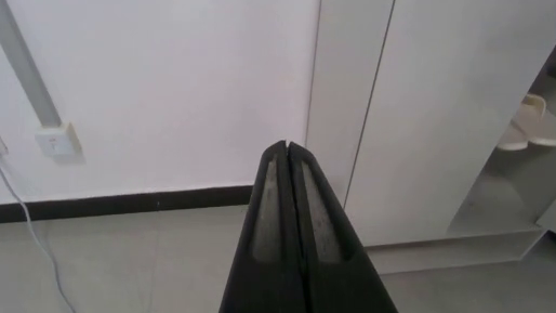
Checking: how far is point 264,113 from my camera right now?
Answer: 79 centimeters.
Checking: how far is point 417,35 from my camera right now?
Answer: 43 centimeters.
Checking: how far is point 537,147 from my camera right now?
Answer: 80 centimeters.
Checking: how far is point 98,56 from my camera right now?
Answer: 65 centimeters.
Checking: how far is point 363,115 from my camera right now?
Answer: 51 centimeters.
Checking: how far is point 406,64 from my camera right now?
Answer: 46 centimeters.
